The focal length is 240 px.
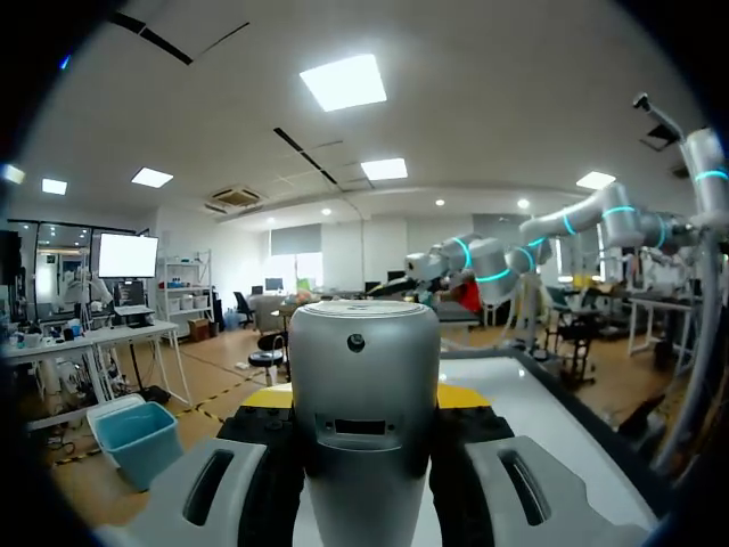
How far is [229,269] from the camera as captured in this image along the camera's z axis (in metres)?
4.878

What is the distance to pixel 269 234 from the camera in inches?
212.66

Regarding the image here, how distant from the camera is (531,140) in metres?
2.041

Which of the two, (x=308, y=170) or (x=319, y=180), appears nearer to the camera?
(x=308, y=170)

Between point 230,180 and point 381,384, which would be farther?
point 230,180

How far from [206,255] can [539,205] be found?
23.659ft

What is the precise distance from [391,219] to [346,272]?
147.5 cm

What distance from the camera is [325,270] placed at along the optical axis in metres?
5.145

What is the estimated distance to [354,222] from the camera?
5.080 m

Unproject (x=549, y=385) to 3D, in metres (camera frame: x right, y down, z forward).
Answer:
(0.462, 0.267, 0.451)

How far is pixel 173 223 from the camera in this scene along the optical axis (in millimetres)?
3488

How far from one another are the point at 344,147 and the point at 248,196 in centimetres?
217.1

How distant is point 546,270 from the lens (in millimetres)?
4226

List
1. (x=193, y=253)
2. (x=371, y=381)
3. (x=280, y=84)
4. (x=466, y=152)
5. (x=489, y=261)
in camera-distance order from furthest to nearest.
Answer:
(x=193, y=253), (x=466, y=152), (x=280, y=84), (x=489, y=261), (x=371, y=381)

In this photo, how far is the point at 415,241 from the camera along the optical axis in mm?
4927

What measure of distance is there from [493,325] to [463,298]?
893 mm

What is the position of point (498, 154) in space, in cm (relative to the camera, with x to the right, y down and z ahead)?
(170.0, -169.3, 254.6)

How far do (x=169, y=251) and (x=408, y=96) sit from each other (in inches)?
183.61

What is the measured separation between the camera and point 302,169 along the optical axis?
10.092 ft

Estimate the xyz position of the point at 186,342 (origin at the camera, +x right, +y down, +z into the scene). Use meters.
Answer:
(-3.198, 1.052, 3.210)

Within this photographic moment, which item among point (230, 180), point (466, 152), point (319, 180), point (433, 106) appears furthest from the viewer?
point (319, 180)

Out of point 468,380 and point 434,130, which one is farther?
point 434,130

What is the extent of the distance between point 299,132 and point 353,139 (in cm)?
63.5
